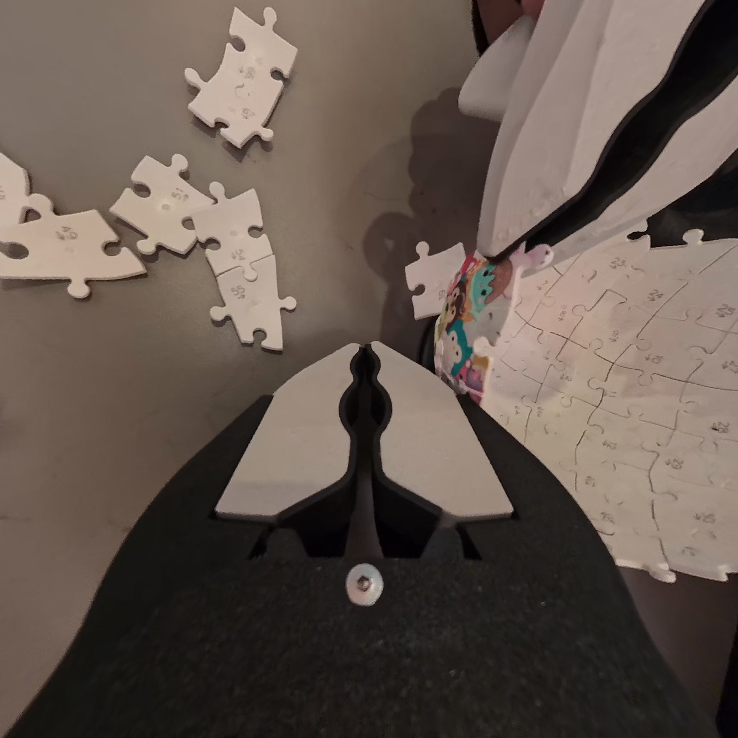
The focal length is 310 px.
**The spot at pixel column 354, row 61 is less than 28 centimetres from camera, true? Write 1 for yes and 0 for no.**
1

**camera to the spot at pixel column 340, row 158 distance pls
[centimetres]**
15.2 centimetres

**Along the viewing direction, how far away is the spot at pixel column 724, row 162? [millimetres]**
79 millimetres

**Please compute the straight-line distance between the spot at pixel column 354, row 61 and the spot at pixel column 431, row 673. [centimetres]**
23.1 centimetres

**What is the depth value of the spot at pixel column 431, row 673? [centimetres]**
4.1 centimetres

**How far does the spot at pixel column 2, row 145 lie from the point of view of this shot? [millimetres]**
106 millimetres

